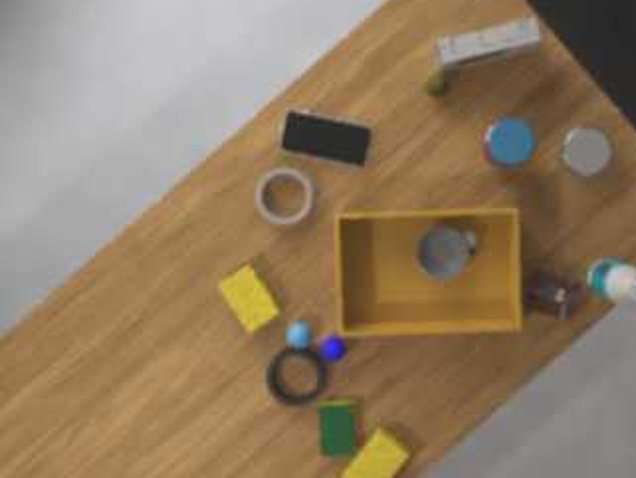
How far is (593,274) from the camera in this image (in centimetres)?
124.5

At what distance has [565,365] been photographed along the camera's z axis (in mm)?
2060

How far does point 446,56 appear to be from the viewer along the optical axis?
3.957ft

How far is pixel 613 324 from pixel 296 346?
1113mm

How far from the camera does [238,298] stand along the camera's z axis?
1.327 metres

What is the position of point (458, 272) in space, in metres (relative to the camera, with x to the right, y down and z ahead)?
(0.235, 0.057, 1.275)

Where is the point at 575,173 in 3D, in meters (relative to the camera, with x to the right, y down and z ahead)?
(0.434, -0.111, 1.251)

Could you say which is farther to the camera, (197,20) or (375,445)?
(197,20)

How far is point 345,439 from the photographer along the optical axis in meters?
1.325

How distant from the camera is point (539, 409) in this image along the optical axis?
81.76 inches

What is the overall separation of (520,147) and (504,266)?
0.224 metres

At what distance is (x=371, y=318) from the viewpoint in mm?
1332

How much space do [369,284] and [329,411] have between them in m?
0.225

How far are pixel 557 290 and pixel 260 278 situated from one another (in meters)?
0.506

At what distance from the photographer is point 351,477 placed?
1316 mm

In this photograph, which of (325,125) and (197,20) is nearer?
(325,125)
